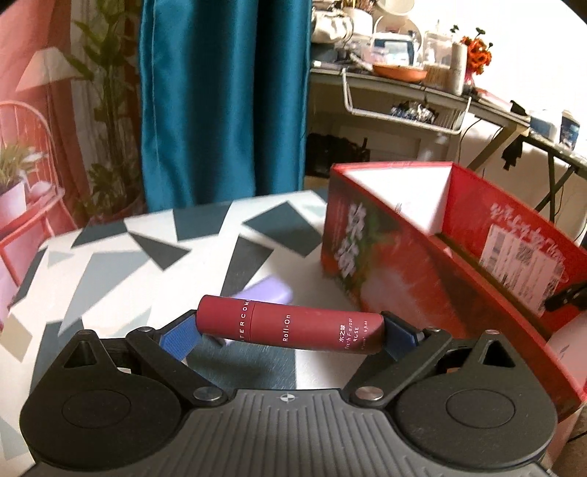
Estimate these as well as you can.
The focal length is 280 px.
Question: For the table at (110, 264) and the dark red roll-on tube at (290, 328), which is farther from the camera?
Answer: The table is further.

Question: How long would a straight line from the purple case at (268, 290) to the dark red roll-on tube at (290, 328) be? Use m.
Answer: Estimated: 0.140 meters.

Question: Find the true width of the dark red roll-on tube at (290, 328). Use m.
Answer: Looks like 0.021 meters.

